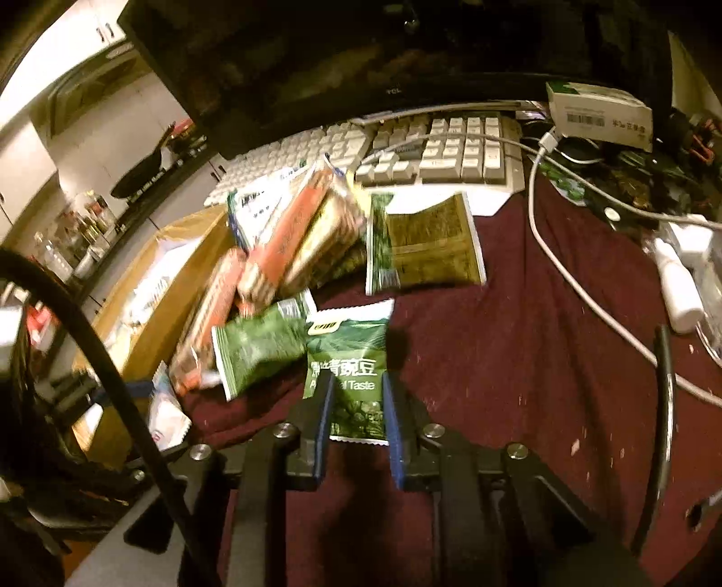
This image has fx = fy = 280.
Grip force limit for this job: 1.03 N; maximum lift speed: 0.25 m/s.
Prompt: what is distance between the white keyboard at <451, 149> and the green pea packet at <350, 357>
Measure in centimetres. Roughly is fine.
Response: 19

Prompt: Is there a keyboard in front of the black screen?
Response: Yes, a pale keyboard sits in front of the screen.

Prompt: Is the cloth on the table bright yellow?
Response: No, it's dark red.

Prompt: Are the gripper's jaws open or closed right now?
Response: The gripper is open, with a gap between its two jaws.

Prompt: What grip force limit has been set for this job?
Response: The grip force limit is 1.03 N.

